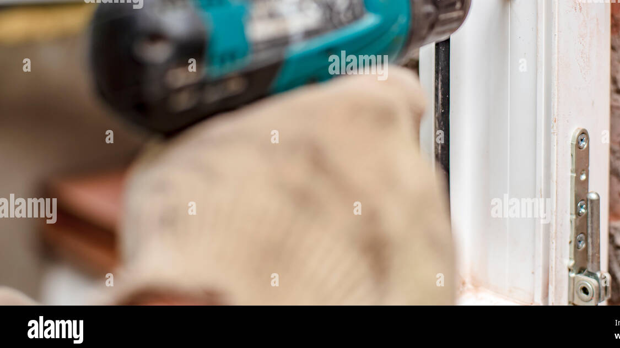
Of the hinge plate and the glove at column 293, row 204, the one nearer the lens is the glove.
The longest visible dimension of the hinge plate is 10.5 cm.
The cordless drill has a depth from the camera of 43.6 cm.
